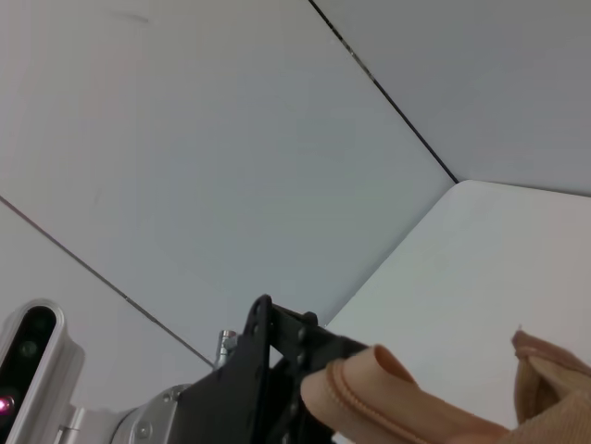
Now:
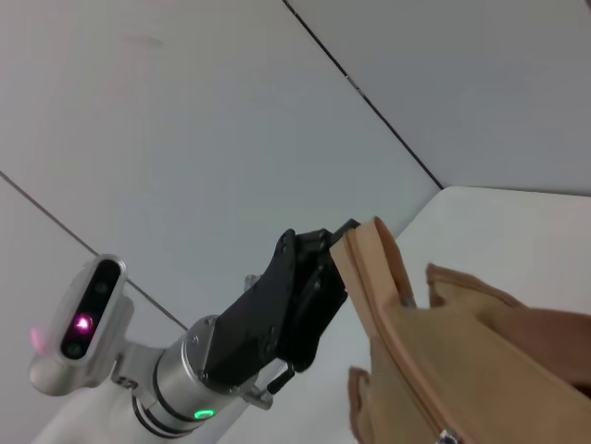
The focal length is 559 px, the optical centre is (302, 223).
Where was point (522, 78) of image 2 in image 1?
[567, 70]
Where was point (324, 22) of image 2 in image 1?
out of view
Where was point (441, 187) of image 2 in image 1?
[456, 181]
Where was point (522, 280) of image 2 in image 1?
[560, 299]
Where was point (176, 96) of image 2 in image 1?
[163, 85]
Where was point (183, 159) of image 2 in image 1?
[173, 156]
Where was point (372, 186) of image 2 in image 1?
[381, 181]
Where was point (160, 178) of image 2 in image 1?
[147, 178]
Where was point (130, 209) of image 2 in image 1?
[114, 213]
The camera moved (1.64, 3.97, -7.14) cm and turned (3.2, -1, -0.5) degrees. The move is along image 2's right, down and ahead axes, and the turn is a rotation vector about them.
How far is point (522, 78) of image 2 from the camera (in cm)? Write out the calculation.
Same point in image 1: (567, 70)
Lens distortion: small
Corrected for the turn = (567, 70) rotated by (-3.2, 1, 0.5) degrees = (577, 104)
Disparity in x = 577 - 522 = 55 px
Pixels from centre = 577 - 302 = 275 px
Depth = (focal length × move right - pixels from centre × move ahead) / disparity = (559 × 1.64 - 275 × (-7.14)) / 55 = (916.76 - (-1963.5)) / 55 = 2880.26 / 55 = 52.4 cm
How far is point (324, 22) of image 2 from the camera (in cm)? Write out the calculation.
Same point in image 1: out of view, so can't triangulate
Depth ≈ 73.2 cm
